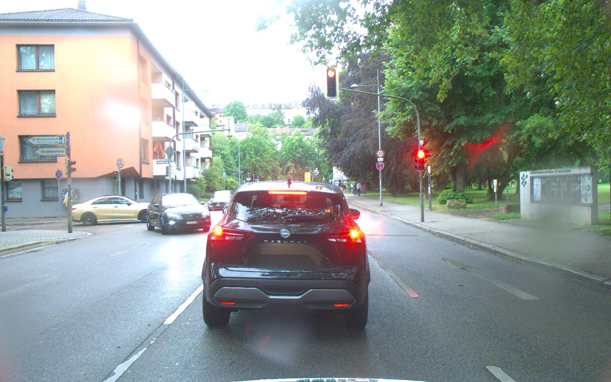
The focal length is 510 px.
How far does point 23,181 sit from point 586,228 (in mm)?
32176

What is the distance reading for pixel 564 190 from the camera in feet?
58.2

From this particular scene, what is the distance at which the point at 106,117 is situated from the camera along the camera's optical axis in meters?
33.3

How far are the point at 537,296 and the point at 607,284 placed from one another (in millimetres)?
1788

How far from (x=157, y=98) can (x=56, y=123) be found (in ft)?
26.4

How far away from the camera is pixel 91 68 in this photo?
33173 mm

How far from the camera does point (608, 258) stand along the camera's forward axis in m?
10.2

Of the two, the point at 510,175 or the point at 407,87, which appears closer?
the point at 407,87

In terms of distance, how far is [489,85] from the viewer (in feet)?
102

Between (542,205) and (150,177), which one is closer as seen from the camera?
(542,205)

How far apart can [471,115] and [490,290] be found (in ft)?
88.2

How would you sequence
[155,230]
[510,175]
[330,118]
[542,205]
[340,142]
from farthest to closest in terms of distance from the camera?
[330,118], [340,142], [510,175], [155,230], [542,205]

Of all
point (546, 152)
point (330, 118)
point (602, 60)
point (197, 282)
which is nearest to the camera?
point (197, 282)

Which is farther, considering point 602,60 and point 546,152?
point 546,152

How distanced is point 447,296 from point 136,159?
98.1 feet

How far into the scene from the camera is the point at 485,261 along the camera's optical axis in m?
11.3

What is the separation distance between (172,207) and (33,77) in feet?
67.6

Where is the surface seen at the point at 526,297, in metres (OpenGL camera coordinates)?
(3.15, -1.53, -7.50)

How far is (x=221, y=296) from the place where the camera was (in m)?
5.05

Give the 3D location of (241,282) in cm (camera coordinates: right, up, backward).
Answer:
(-68, -88, -503)

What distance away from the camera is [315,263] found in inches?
202

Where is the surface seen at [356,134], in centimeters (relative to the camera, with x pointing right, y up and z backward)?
(503, 551, -5596)

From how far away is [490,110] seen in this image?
106 feet
